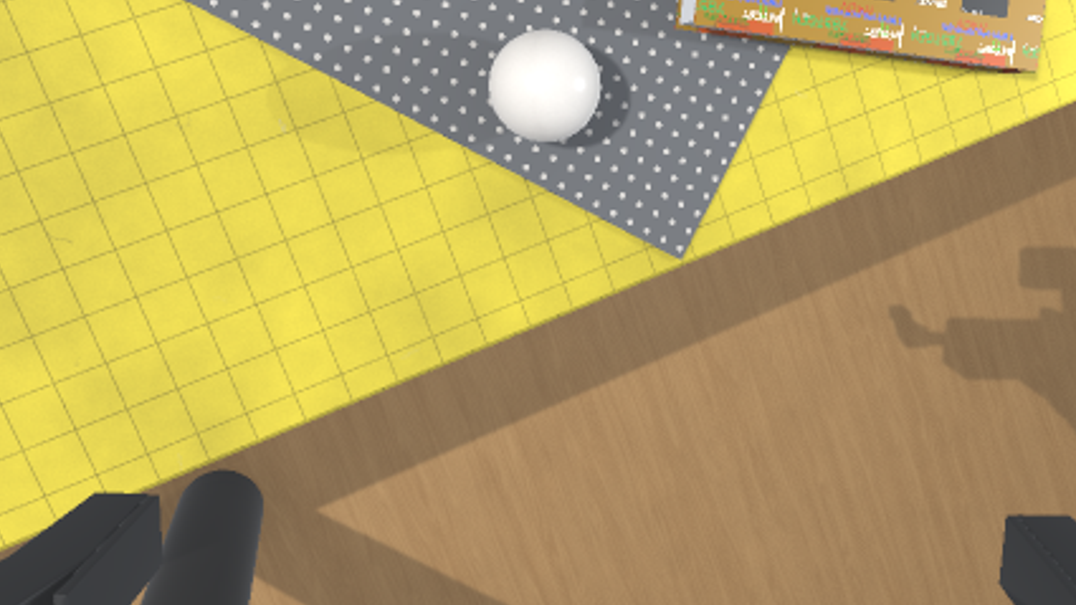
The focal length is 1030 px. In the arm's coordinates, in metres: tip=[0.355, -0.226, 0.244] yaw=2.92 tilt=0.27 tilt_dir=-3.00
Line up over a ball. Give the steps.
Ball: pixel (545, 84)
Where the gripper would land: (406, 249)
Error right in the image: about 0.046 m
Error up in the image: about 0.066 m
Image right, in the arm's axes = (cos(yaw), sin(yaw)) = (cos(2.92), sin(2.92)) = (-0.976, 0.220)
Image up, in the arm's axes = (-sin(yaw), cos(yaw)) = (-0.220, -0.976)
Move = error right * image right + error up * image up = 0.046 * (-0.976, 0.220) + 0.066 * (-0.220, -0.976) = (-0.059, -0.054) m
Goal = tip + move = (0.355, -0.226) + (-0.059, -0.054) = (0.296, -0.280) m
Distance to move = sqrt((-0.059)^2 + (-0.054)^2) = 0.080 m
Lined up before the move (within 0.02 m)? 0.080 >= 0.02, so no
